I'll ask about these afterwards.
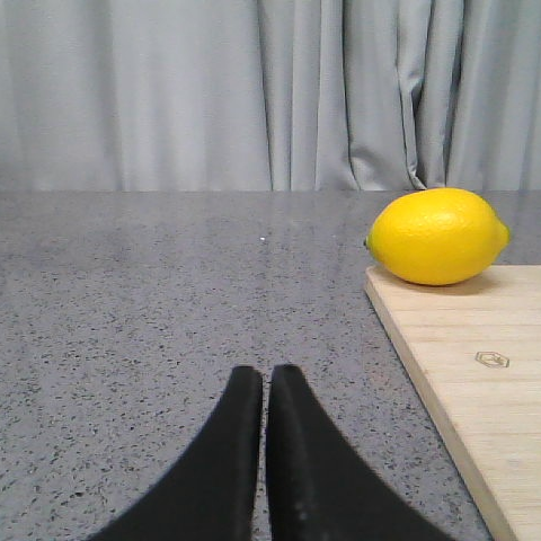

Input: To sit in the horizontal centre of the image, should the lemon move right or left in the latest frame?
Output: left
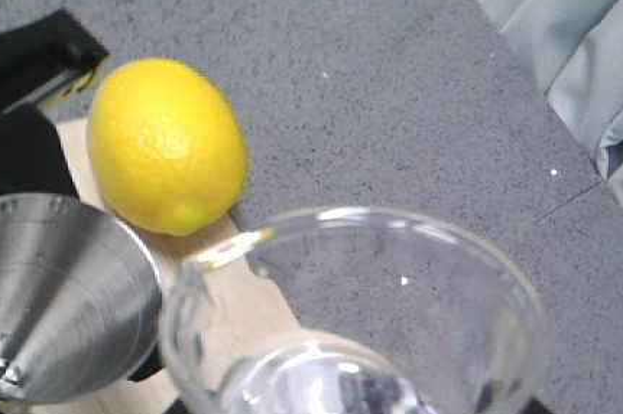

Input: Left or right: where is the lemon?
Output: left
